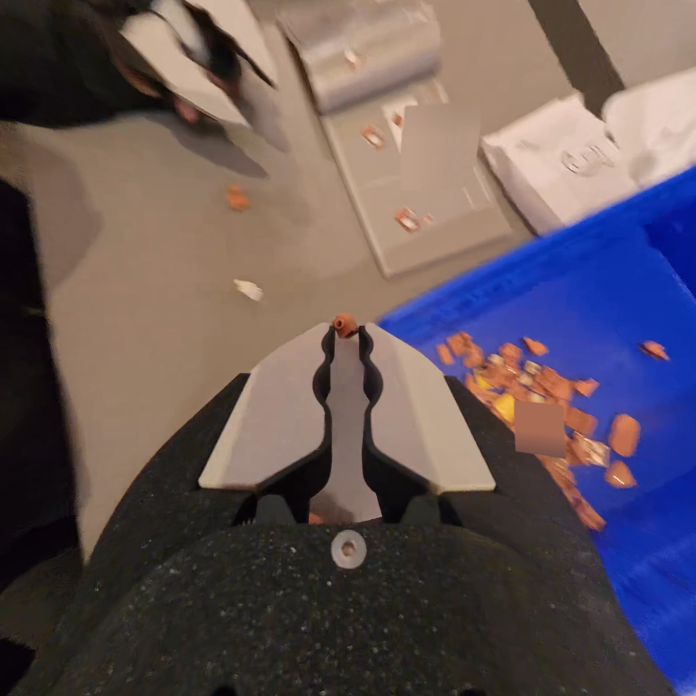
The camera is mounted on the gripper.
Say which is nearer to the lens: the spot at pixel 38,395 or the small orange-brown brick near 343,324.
The small orange-brown brick near 343,324.
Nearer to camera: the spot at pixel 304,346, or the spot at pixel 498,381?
The spot at pixel 304,346.
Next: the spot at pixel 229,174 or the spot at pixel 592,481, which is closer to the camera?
The spot at pixel 592,481.
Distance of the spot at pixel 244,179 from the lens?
About 29.8 cm.
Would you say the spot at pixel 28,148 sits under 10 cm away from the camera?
No.
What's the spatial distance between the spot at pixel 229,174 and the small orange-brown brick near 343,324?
About 26.2 cm.
